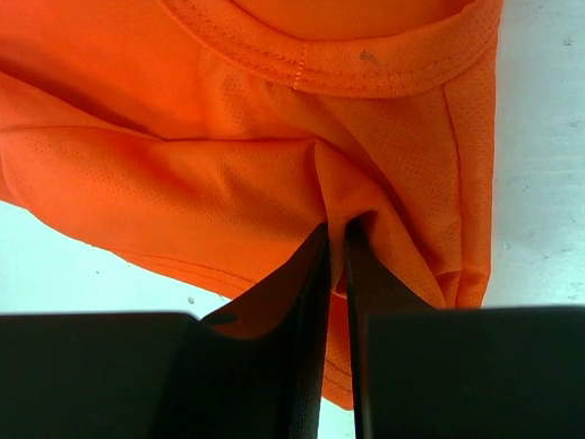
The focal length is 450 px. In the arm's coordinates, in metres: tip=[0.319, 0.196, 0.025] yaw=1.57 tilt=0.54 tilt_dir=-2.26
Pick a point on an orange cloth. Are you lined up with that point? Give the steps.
Orange cloth: pixel (226, 74)
Where the gripper would land: (347, 219)
Gap right in the picture: about -0.038 m
Gap up in the picture: about 0.048 m
Picture right, in the arm's axes = (cos(yaw), sin(yaw)) = (cos(1.57), sin(1.57)) = (0.001, 1.000)
Picture up, in the arm's axes = (-sin(yaw), cos(yaw)) = (-1.000, 0.001)
Move = gap right * picture right + gap up * picture up = -0.038 * (0.001, 1.000) + 0.048 * (-1.000, 0.001) = (-0.048, -0.038) m
New position = tip + move = (0.319, 0.196) + (-0.048, -0.038) = (0.271, 0.158) m
Length of the move = sqrt((-0.048)^2 + (-0.038)^2) = 0.061 m
Lined up (within 0.02 m)? 0.061 >= 0.02, so no
